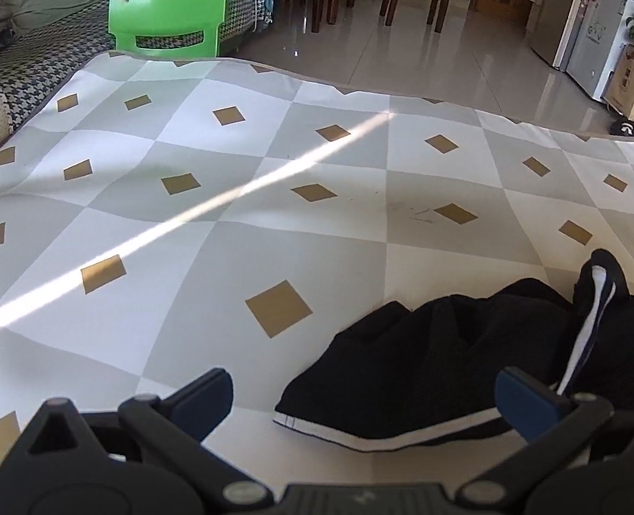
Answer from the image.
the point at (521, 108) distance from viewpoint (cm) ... 152.9
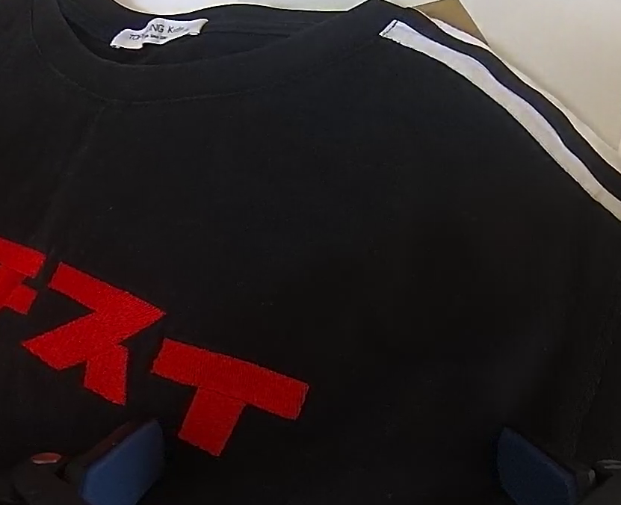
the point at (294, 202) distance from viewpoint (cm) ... 16.7
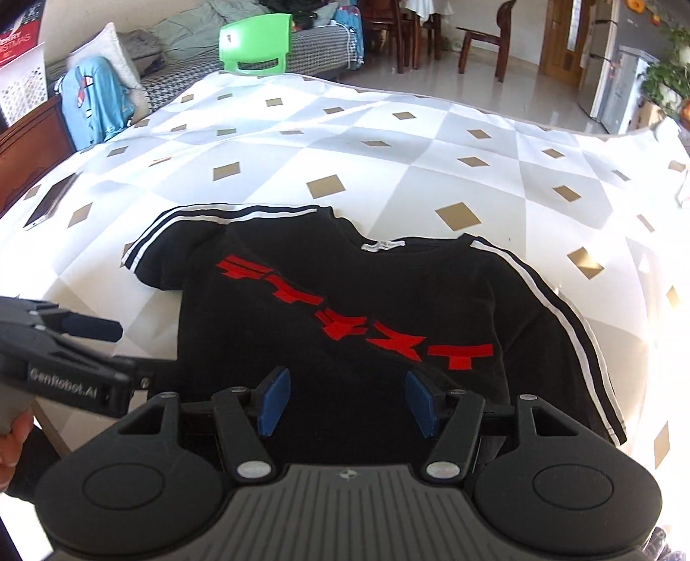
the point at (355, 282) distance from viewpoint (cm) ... 27.3
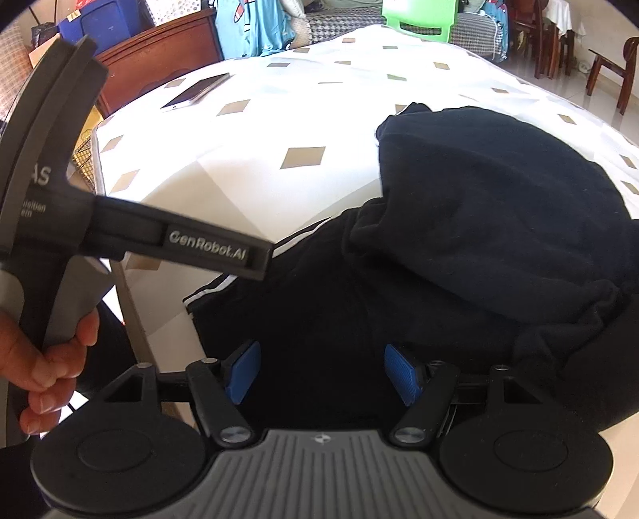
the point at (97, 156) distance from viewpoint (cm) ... 39.6
